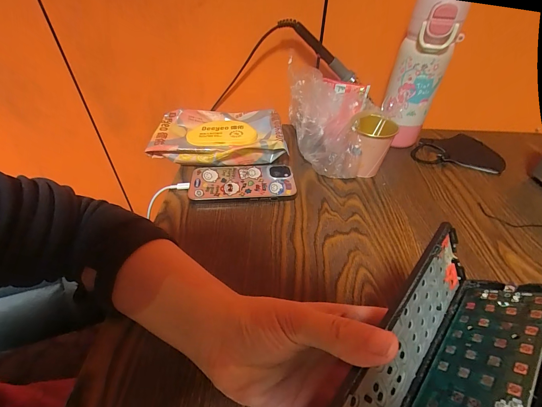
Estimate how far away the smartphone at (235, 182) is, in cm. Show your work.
Edge pixels: (189, 184), (294, 180)
Actual size across the view ≈ 15.2 cm
Size in pixels = √((294 - 189)² + (184 - 180)²) = 105 px
Focal length ≈ 270 px
Distance = focal length · actual size / size in pixels = 270 · 15.2 / 105 = 39.1 cm
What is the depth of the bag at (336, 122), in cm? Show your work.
Edge pixels: (290, 55), (355, 177)
Actual size across the view ≈ 21.8 cm
Size in pixels = √((355 - 290)² + (177 - 55)²) = 138 px
Distance = focal length · actual size / size in pixels = 270 · 21.8 / 138 = 42.7 cm
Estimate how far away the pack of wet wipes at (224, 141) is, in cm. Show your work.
Edge pixels: (146, 146), (287, 146)
Actual size across the view ≈ 23.4 cm
Size in pixels = 287 - 146 = 141 px
Distance = focal length · actual size / size in pixels = 270 · 23.4 / 141 = 44.8 cm
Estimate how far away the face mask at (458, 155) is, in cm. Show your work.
Edge pixels: (411, 150), (506, 164)
Actual size across the view ≈ 16.6 cm
Size in pixels = √((506 - 411)² + (164 - 150)²) = 96 px
Distance = focal length · actual size / size in pixels = 270 · 16.6 / 96 = 46.7 cm
